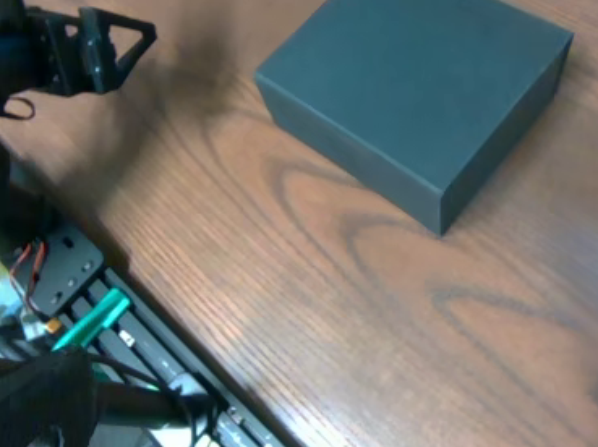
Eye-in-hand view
Q1. In this image, is the box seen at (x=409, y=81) less than 30 inches from the tips of the fingers?
A1. yes

